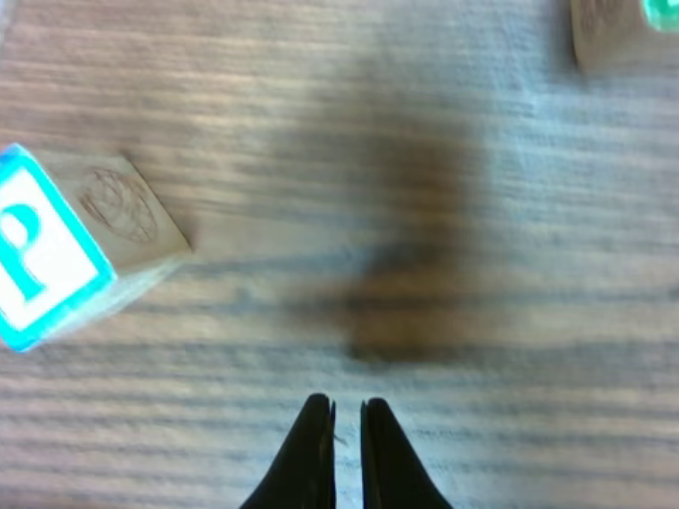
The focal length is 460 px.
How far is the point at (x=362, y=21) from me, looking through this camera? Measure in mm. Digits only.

100

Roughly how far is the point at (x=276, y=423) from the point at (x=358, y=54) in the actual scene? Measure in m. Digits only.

0.092

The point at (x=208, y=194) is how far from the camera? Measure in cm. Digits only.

11.3

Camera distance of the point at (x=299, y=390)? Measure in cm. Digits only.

11.7

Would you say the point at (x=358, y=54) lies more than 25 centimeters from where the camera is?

no

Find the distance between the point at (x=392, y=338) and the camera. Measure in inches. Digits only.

4.3

